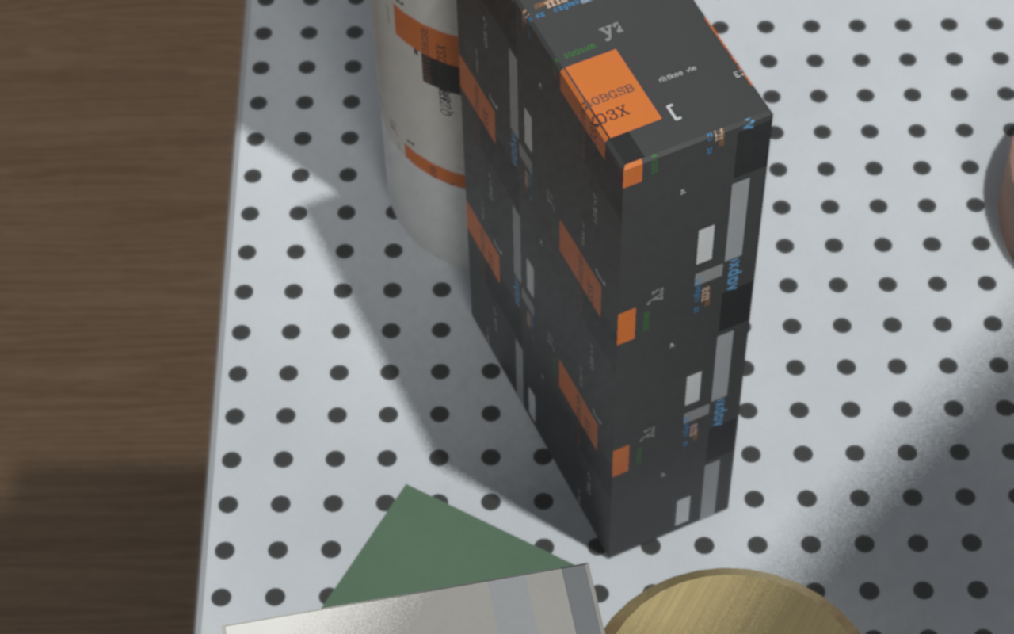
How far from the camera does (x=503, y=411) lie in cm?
70.0

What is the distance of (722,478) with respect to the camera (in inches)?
26.13

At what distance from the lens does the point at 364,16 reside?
2.595 ft

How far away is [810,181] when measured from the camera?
0.748 meters

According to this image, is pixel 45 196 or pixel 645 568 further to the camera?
pixel 45 196

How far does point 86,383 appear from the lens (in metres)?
1.719

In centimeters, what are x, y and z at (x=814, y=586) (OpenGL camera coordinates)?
(8.5, -7.5, -66.5)

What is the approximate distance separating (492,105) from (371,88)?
167 millimetres

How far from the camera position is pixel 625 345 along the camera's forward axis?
58.7 cm

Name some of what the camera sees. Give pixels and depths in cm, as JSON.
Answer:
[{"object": "box", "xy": [615, 242], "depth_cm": 55.5}]

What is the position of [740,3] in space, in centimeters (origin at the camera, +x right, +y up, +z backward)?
(7.7, 10.3, -79.2)

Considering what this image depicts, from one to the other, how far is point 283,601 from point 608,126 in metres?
0.196

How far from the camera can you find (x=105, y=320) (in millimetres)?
1750

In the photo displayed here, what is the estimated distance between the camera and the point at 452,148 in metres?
0.684

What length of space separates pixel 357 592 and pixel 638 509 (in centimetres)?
8.3

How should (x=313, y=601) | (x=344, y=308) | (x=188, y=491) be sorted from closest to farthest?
(x=313, y=601), (x=344, y=308), (x=188, y=491)

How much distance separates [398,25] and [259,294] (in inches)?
4.34

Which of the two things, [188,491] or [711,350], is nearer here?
[711,350]
